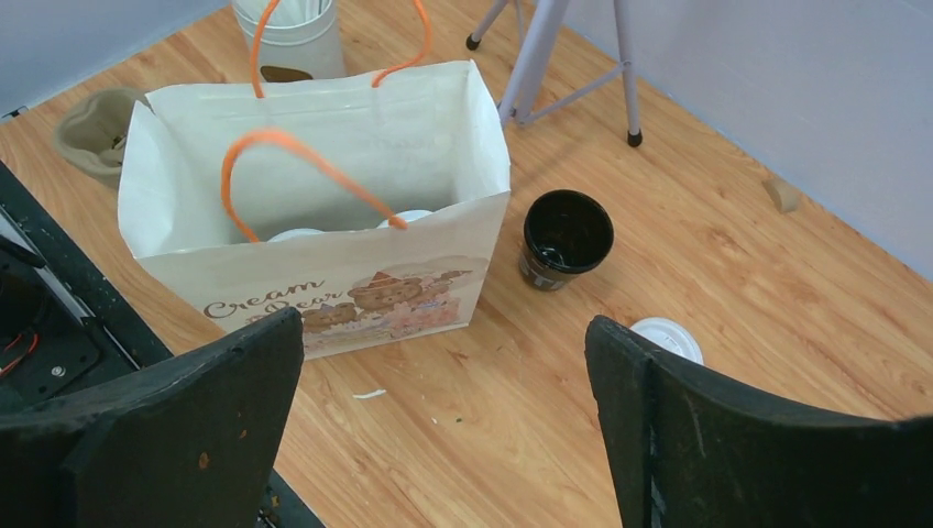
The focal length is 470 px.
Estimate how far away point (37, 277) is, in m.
0.487
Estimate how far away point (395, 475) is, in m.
0.458
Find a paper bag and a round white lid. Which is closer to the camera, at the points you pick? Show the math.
Paper bag: pixel (380, 285), depth: about 35.7 cm
Round white lid: pixel (674, 336), depth: about 53.4 cm
Depths: 35.7 < 53.4
Closer to the camera: paper bag
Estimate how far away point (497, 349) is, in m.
0.519
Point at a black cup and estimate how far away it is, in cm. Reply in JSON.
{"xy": [568, 222], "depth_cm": 51.6}
